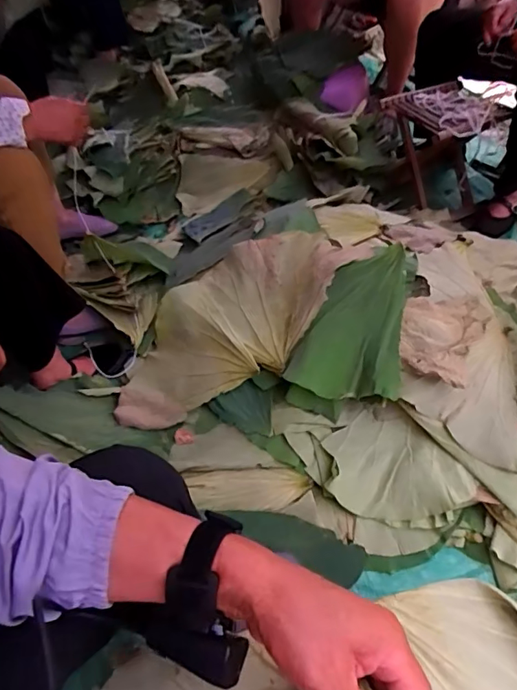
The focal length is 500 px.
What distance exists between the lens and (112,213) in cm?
155.6

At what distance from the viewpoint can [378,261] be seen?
961 millimetres

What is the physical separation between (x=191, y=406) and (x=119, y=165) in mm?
853

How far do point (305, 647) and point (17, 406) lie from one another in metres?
0.80

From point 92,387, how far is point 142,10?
2.09 metres

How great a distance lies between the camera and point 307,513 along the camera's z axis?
0.88 m

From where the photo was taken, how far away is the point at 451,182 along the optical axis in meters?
1.60

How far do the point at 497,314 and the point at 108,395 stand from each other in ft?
2.60

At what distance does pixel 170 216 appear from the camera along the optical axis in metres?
1.57

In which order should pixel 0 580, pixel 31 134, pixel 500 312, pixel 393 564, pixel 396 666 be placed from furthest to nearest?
pixel 31 134 > pixel 500 312 > pixel 393 564 > pixel 0 580 > pixel 396 666

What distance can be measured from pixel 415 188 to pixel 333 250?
23.21 inches

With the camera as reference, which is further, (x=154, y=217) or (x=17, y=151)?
(x=154, y=217)

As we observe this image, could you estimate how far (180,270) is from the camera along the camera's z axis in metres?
1.38

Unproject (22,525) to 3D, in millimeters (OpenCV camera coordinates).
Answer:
(-159, 122, 337)

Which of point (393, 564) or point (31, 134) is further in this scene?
point (31, 134)

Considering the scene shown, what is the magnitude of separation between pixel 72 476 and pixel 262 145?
144.2 cm

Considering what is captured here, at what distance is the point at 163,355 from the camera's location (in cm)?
112.5

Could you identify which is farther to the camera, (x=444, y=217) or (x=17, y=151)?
(x=444, y=217)

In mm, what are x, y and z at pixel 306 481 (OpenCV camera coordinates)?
(87, 247, 897)

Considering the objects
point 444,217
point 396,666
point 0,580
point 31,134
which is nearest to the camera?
point 396,666

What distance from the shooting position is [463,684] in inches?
21.07

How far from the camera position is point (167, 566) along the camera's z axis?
0.34m

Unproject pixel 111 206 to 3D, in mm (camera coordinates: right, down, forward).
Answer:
(-449, -423, 1560)
